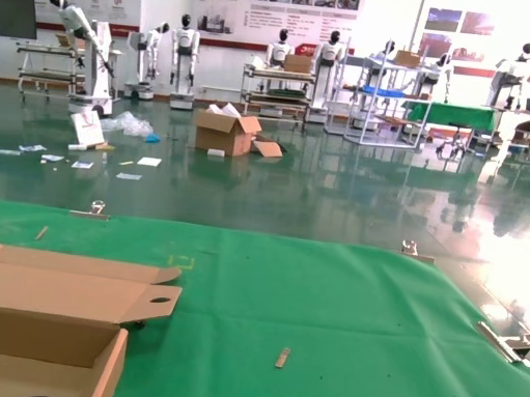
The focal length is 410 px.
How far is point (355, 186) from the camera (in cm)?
370.9
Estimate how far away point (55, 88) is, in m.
5.987
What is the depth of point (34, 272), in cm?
54.1
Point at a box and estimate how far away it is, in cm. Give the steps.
Location: (220, 132)
Edge pixels: (196, 130), (251, 137)
Apparent size = sqrt((251 - 196)**2 + (137 - 130)**2) = 55 px
Real size ~ 57.2 cm
Depth = focal length * real size / apparent size = 410 * 57.2 / 55 = 426.4 cm
